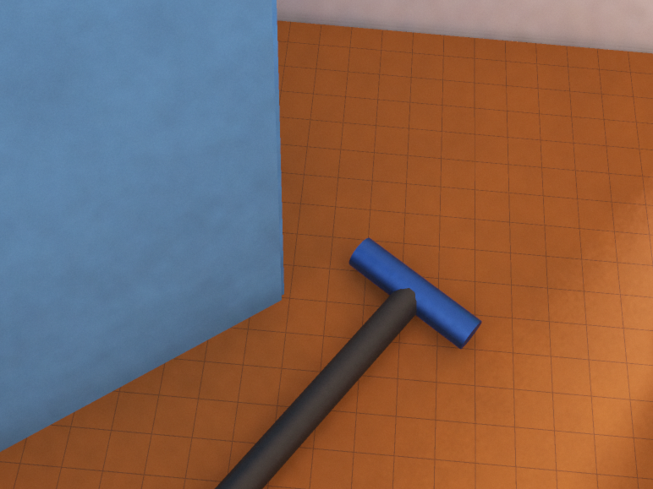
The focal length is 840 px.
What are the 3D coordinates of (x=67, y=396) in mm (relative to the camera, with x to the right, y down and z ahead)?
(-181, 106, 585)

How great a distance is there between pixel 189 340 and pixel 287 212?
5.59 inches

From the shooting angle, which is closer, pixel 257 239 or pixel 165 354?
pixel 257 239

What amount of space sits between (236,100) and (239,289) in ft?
0.68

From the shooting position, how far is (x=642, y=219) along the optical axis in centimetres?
70.8

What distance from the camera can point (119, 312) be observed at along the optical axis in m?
0.53

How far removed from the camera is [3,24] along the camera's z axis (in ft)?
1.01

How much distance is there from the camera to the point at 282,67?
77.4cm

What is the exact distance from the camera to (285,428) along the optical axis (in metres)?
0.59

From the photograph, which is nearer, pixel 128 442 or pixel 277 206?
pixel 277 206

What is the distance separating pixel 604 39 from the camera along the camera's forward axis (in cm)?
79.6

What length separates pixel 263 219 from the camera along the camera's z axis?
0.54 meters

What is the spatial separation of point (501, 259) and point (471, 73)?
19.5 centimetres

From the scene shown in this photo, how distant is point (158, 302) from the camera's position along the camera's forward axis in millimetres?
550

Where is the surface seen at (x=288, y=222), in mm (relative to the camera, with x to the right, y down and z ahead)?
(-32, -18, 695)

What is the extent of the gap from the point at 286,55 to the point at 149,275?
1.108 feet

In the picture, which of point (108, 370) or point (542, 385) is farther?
point (542, 385)
